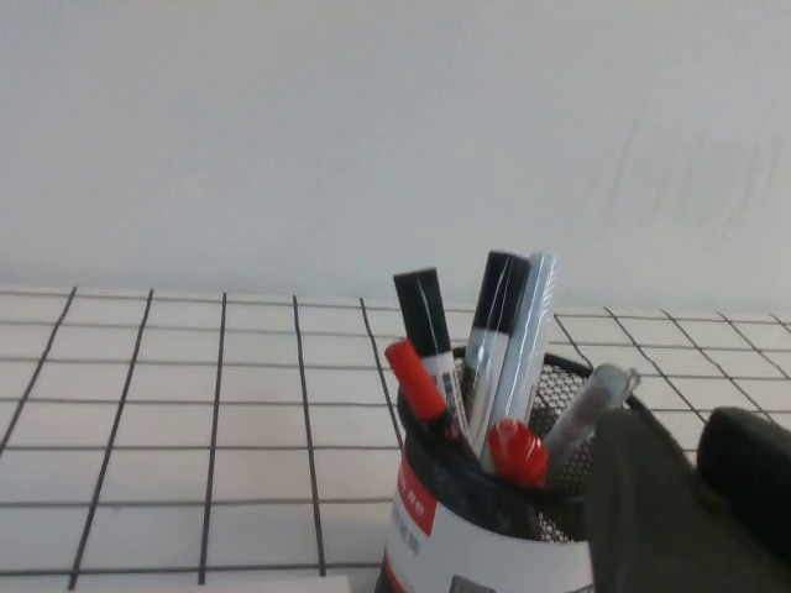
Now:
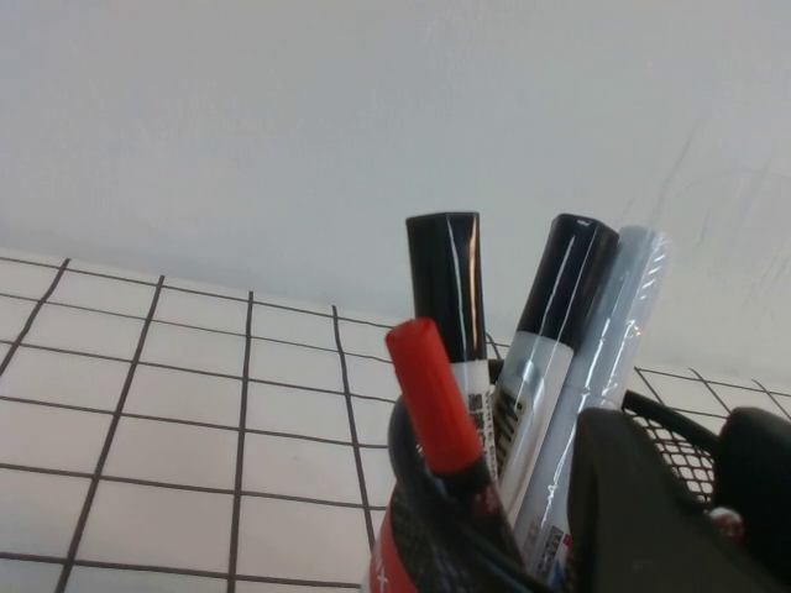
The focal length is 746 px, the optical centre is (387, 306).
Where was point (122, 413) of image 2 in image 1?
[220, 402]
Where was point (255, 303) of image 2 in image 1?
[299, 305]
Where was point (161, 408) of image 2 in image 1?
[246, 395]
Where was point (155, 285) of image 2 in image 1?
[221, 302]
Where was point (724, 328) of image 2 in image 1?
[684, 273]
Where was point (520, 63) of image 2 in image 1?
[484, 90]
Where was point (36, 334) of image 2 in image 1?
[145, 353]
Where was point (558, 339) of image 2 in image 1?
[497, 330]
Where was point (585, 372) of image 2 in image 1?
[518, 347]
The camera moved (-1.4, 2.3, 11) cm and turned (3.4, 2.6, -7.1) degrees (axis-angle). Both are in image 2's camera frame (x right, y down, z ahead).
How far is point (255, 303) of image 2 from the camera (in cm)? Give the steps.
Match in image 1: (299, 305)
Lens distortion: small
With the camera's turn undone = (299, 305) rotated by (-3.4, -2.6, 7.1) degrees = (262, 336)
Shift in y = 336 - 303 = 33 px
Pixels from centre = 336 - 306 = 30 px
Depth = (focal length * move down - pixels from centre * move ahead) / shift = (746 * 2.3 - 30 * 11) / 33 = (1715.8 - 330) / 33 = 1385.8 / 33 = 42.0 cm
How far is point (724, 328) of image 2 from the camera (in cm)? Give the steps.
Match in image 1: (684, 273)
Lens distortion: small
With the camera's turn undone = (684, 273) rotated by (-3.4, -2.6, 7.1) degrees = (645, 352)
Shift in x = 645 - 724 = -79 px
Pixels from centre = 645 - 387 = 258 px
Depth = (focal length * move right - pixels from centre * move ahead) / shift = (746 * (-1.4) - 258 * 11) / (-79) = (-1044.4 - 2838) / (-79) = -3882.4 / (-79) = 49.1 cm
